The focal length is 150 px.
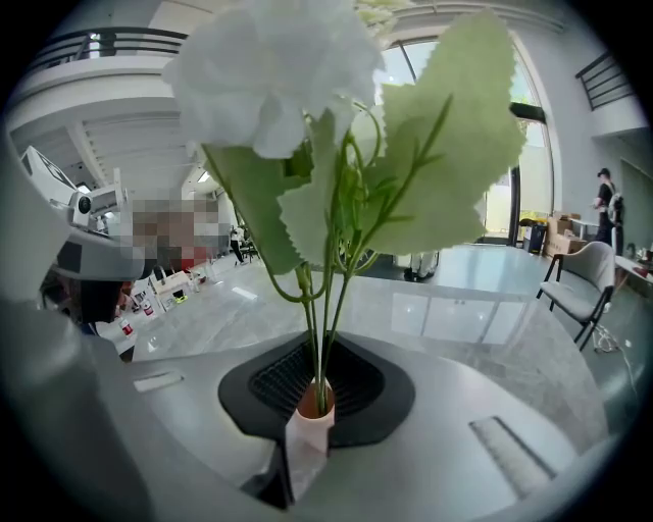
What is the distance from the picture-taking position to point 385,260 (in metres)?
2.364

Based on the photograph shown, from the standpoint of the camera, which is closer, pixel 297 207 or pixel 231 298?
pixel 297 207

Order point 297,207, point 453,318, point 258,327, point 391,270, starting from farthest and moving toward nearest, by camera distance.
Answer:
point 391,270 > point 258,327 > point 453,318 > point 297,207

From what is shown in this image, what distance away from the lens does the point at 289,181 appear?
0.292ft

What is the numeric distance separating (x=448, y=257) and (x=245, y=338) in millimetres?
2751

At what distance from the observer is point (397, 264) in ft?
7.138

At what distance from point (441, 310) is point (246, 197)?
41.0 centimetres

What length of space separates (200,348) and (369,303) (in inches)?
17.44

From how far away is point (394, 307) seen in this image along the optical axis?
344 millimetres

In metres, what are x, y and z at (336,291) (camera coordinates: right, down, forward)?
(0.035, 0.105, 0.472)

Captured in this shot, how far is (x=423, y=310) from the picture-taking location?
0.310 m

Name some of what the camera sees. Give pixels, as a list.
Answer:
- thin green stems [323,327]

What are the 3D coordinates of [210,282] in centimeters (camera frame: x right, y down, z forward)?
(-301.1, 67.6, 349.9)

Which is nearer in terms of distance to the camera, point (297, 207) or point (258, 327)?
point (297, 207)

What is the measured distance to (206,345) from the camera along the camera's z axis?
294mm

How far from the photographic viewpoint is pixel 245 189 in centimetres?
9.0

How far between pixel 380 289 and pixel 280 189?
1.343ft

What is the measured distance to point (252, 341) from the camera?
1.004 ft
